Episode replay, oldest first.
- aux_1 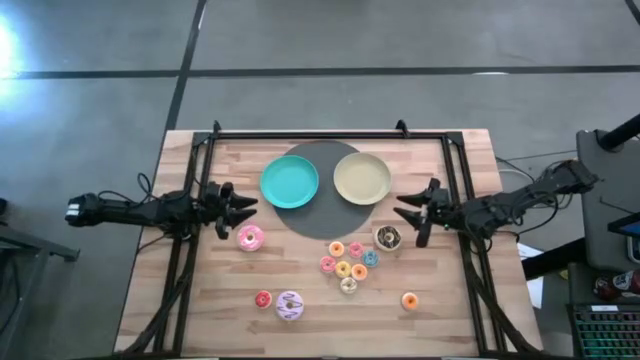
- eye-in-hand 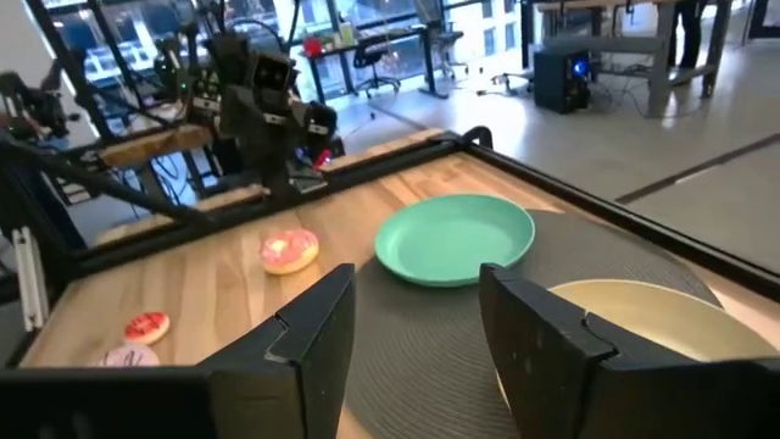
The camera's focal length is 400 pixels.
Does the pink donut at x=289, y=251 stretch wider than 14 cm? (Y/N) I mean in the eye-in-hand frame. N
